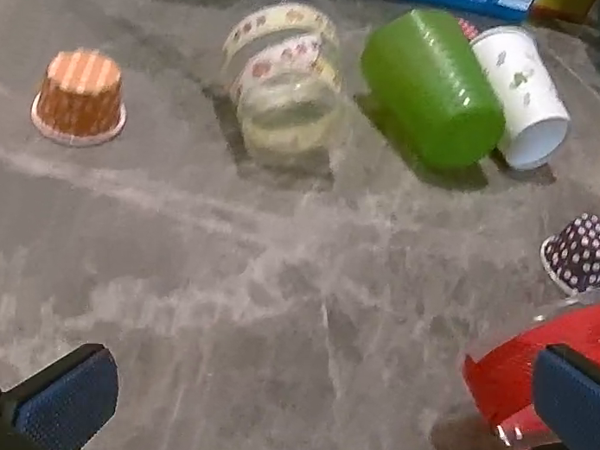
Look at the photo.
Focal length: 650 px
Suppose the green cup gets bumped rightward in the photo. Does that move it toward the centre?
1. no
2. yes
1
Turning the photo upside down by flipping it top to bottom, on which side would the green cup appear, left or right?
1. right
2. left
1
